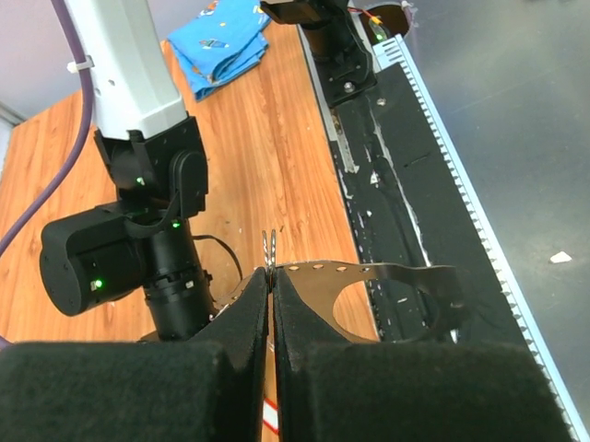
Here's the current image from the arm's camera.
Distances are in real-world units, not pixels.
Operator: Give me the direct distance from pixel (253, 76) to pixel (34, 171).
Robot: Approximately 20.0 inches
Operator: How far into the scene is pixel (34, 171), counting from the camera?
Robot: Approximately 30.7 inches
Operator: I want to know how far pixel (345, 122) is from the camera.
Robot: Approximately 20.4 inches
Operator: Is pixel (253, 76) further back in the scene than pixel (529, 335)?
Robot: Yes
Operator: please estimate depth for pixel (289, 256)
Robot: Approximately 18.5 inches
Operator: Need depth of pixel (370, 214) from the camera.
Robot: Approximately 17.8 inches
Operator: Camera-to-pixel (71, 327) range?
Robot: Approximately 22.2 inches
